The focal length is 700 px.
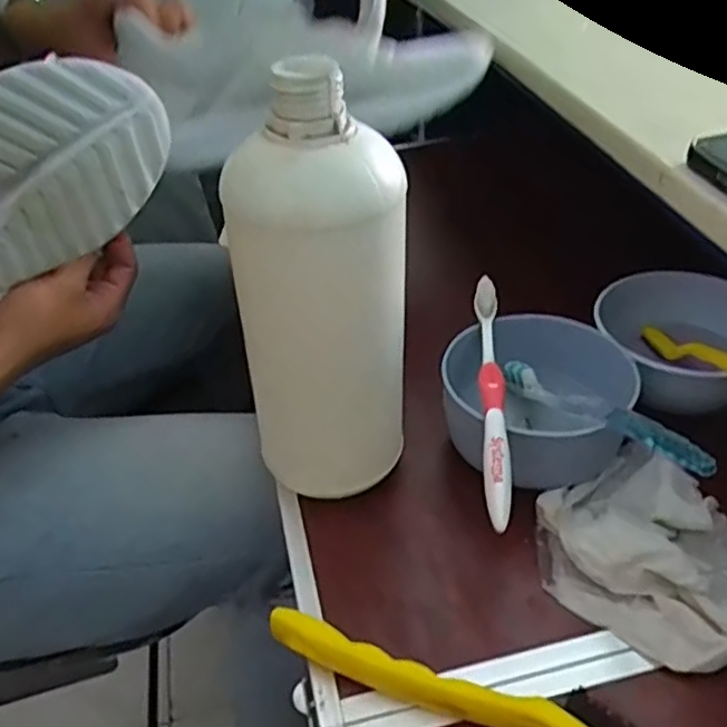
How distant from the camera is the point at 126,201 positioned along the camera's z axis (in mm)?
433

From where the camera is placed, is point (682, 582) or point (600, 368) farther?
point (600, 368)

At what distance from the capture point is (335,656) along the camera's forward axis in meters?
0.322

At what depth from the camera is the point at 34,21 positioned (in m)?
0.571

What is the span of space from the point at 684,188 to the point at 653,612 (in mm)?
211

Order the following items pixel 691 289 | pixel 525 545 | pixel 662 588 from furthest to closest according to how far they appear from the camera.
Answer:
pixel 691 289
pixel 525 545
pixel 662 588

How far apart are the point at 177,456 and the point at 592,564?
0.288 m

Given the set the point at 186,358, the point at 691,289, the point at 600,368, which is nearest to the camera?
the point at 600,368

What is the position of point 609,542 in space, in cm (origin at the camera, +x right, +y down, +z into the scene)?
(12.1, 8.8, 34.5)

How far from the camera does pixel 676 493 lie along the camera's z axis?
373mm

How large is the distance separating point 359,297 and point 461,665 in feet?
0.592

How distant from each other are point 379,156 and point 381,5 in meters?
0.260

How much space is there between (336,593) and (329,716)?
0.206ft

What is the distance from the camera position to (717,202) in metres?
0.337

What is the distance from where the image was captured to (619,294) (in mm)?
489

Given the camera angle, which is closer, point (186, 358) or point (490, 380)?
point (490, 380)

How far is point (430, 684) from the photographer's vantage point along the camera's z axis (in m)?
0.309

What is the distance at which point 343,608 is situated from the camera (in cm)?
35.8

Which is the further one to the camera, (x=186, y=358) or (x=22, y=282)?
(x=186, y=358)

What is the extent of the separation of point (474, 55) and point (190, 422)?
35.0 centimetres

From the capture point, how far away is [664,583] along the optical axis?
1.121 ft

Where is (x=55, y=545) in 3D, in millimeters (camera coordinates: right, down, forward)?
(-206, 122, 468)

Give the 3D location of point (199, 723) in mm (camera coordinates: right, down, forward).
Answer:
(-218, 476, 929)
